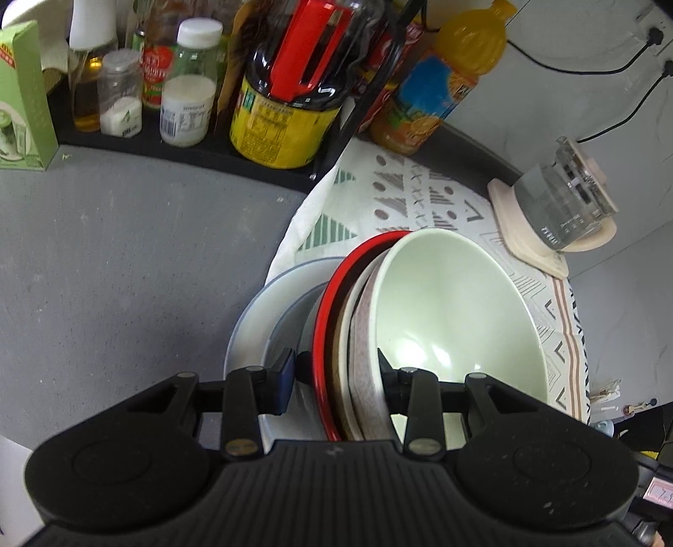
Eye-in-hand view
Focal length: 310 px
- pixel <494, 92> z-depth: 0.377 m.
- pixel of the table: <105, 253>
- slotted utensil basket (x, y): Not in view.
- depth to pixel <335, 239>: 0.306 m.
